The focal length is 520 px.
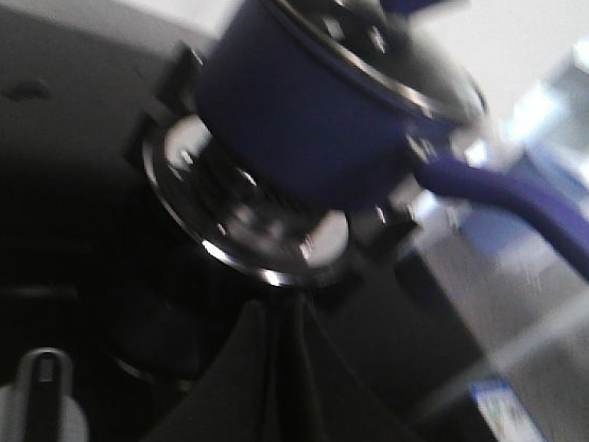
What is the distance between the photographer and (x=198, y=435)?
0.064 m

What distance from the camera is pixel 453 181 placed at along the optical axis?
0.256 meters

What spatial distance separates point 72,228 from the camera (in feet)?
0.945

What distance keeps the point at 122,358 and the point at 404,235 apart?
208 millimetres

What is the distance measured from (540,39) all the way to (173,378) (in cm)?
79.0

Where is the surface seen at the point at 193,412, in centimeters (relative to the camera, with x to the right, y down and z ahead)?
(-1.3, 2.5, 7.0)

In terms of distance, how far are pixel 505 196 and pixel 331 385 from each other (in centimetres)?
19.5

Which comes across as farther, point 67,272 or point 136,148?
point 136,148

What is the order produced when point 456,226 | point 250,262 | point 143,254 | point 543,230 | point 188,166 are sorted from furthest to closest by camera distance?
1. point 456,226
2. point 188,166
3. point 250,262
4. point 143,254
5. point 543,230

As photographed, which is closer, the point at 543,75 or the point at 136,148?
the point at 136,148

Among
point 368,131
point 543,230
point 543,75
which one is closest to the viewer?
point 543,230

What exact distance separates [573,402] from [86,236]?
396mm

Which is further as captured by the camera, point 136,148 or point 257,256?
point 136,148

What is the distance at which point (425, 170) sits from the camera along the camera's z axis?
265 millimetres

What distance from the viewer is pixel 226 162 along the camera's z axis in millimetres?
342

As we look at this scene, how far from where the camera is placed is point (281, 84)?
266mm

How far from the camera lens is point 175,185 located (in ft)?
1.123

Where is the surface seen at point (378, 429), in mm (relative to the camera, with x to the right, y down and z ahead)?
(10, 25, 66)

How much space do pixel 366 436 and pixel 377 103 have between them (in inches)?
8.34

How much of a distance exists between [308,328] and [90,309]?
0.198m

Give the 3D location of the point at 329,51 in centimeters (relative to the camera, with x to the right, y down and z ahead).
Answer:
(1.7, -8.1, 24.7)

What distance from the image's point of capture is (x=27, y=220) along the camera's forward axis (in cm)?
27.6

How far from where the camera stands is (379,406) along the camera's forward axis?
0.237 ft
